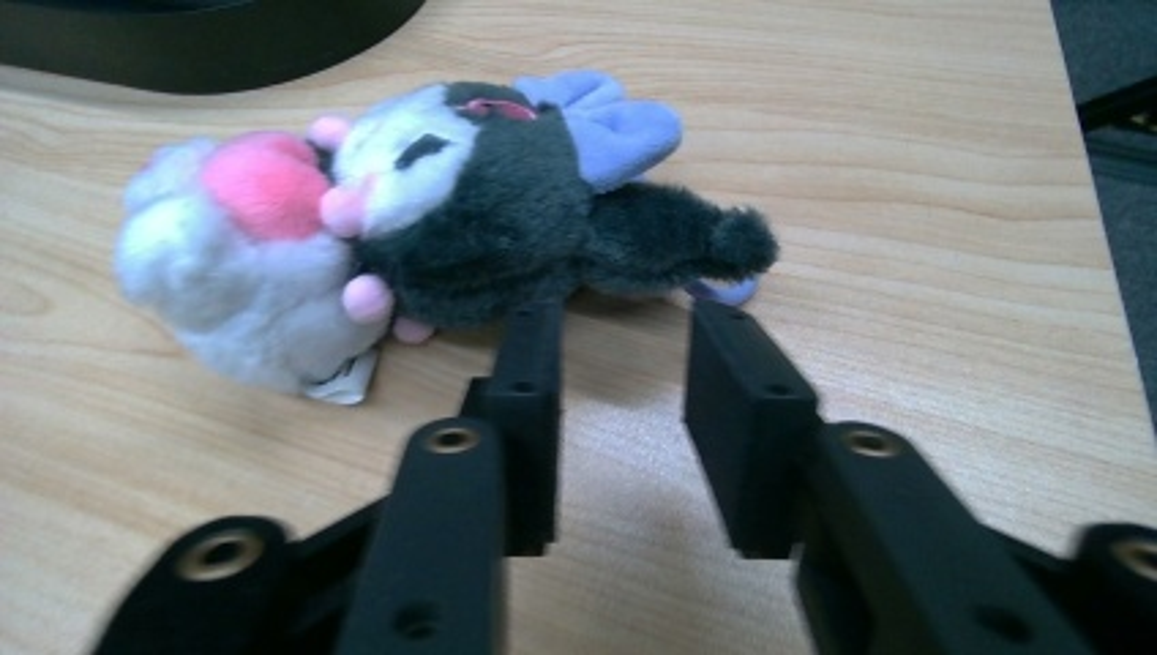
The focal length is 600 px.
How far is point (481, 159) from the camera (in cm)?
12.2
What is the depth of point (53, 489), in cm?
13.5
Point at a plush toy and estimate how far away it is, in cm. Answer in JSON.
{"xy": [459, 206], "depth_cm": 12.1}
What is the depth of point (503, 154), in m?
0.123
